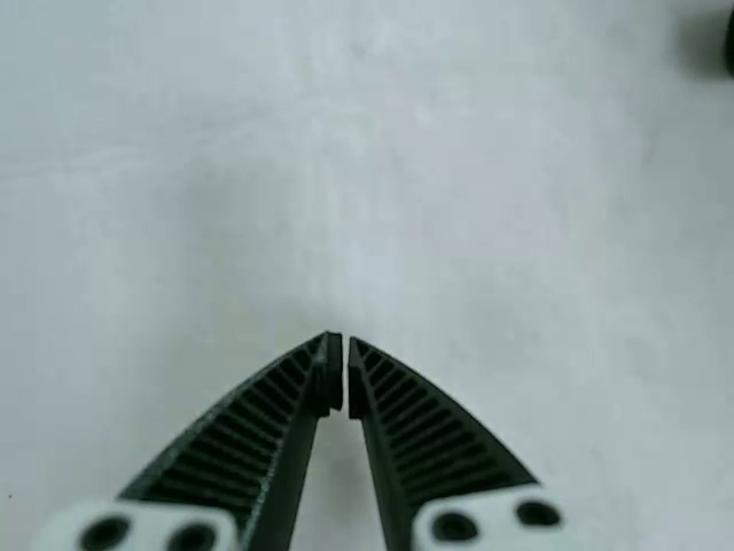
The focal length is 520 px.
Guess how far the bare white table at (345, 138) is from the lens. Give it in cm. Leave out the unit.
16.6
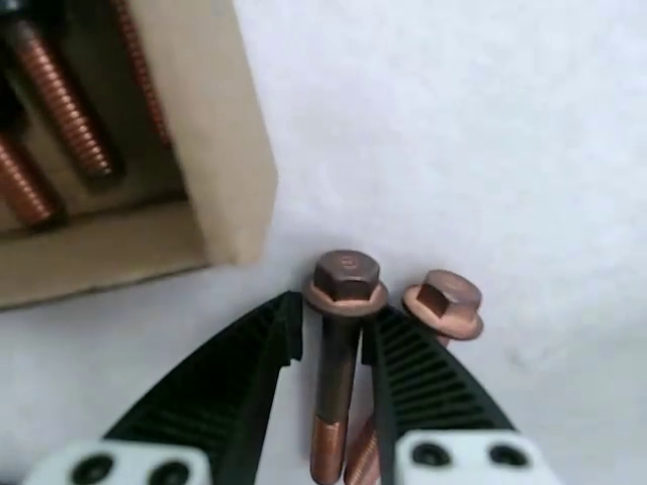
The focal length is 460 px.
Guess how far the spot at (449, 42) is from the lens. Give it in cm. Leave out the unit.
10.7
